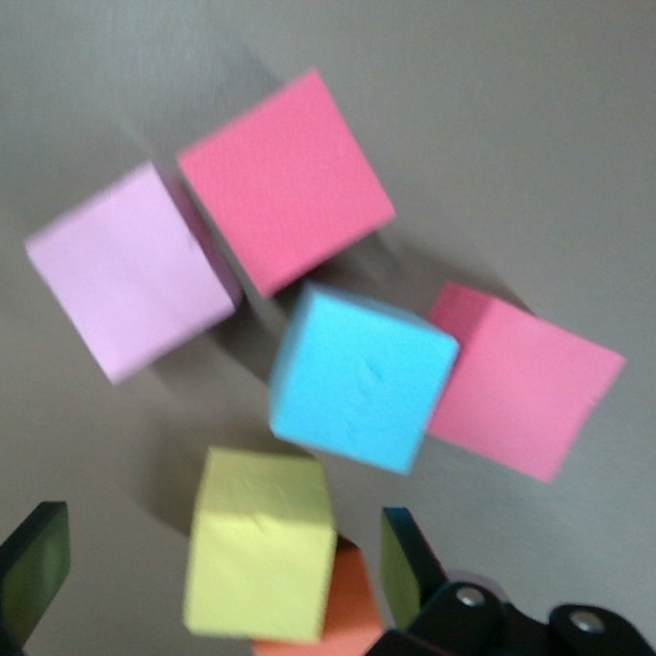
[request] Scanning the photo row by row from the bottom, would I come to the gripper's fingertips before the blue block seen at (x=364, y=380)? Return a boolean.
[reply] true
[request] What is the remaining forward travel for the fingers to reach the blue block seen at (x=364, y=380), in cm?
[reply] about 4.8 centimetres
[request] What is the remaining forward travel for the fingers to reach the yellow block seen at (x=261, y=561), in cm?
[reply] about 5.8 centimetres
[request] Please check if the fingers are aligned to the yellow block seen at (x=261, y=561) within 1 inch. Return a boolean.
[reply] false
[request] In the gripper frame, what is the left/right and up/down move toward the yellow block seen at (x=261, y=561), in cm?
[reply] 1.2 centimetres right, then 4.0 centimetres down
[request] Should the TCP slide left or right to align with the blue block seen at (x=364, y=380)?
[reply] right
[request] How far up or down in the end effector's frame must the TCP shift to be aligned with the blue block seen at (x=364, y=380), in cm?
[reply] 4.0 centimetres up
